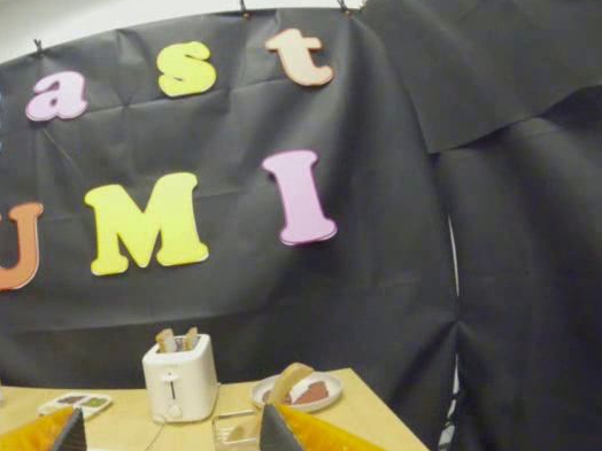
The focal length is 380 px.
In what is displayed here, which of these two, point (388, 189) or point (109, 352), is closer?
point (109, 352)

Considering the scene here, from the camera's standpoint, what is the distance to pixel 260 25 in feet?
4.195

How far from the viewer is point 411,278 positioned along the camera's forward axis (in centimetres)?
111.5

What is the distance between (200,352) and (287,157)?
715mm

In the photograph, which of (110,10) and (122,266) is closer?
(122,266)

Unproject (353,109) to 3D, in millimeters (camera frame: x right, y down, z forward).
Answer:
(202, -437, 1199)

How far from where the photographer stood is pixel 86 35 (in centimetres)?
119.0

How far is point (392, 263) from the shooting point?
43.90 inches

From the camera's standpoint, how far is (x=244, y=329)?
1008mm

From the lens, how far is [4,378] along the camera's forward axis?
31.99 inches

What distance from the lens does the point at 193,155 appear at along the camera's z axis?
1117 millimetres

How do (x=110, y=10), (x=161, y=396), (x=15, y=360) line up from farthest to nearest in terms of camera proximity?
(x=110, y=10), (x=15, y=360), (x=161, y=396)

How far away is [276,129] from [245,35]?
49.6 cm

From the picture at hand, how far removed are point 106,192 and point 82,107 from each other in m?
0.389

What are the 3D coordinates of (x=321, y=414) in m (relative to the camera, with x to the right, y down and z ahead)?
(0.068, 0.412, 0.648)

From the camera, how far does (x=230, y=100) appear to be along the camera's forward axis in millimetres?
1181

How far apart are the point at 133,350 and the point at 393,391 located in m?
0.832

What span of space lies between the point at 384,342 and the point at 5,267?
1.248 meters

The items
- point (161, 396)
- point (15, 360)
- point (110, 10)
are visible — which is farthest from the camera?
point (110, 10)

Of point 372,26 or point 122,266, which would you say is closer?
point 122,266

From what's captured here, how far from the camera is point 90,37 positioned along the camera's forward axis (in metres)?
1.139

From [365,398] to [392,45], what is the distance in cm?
132.3

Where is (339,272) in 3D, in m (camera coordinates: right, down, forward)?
(0.118, 0.152, 1.086)
